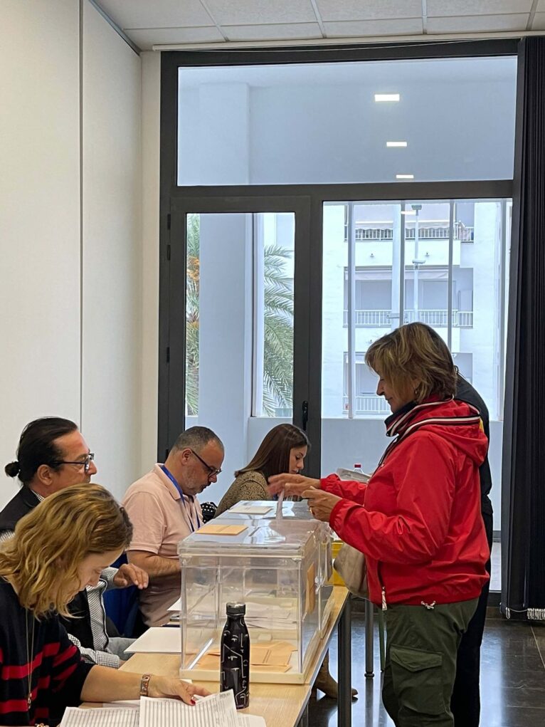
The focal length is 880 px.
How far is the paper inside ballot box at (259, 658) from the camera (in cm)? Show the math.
Edge pixels: (203, 654), (291, 657)
Real size: about 20.7 cm
Size in the image = sqrt((291 - 203)^2 + (657 - 654)^2) = 88 px
Distance from the camera = focal length * real size / size in the image = 880 * 20.7 / 88 = 207.0 cm
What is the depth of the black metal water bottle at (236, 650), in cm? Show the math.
Edge pixels: (239, 603), (237, 709)
Real size: about 22.0 cm
Size in the image = sqrt((239 - 237)^2 + (709 - 603)^2) = 106 px
Distance from the camera = focal length * real size / size in the image = 880 * 22.0 / 106 = 182.6 cm
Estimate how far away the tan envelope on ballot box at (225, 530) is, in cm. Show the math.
Edge pixels: (199, 529), (244, 530)
Real size: about 11.4 cm
Size in the image = sqrt((244 - 199)^2 + (530 - 529)^2) = 45 px
Distance from the camera = focal length * real size / size in the image = 880 * 11.4 / 45 = 222.9 cm
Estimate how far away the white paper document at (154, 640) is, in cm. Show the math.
Edge pixels: (126, 649), (181, 648)
Real size: about 14.3 cm
Size in the image = sqrt((181 - 126)^2 + (649 - 648)^2) = 55 px
Distance from the camera = focal length * real size / size in the image = 880 * 14.3 / 55 = 228.8 cm
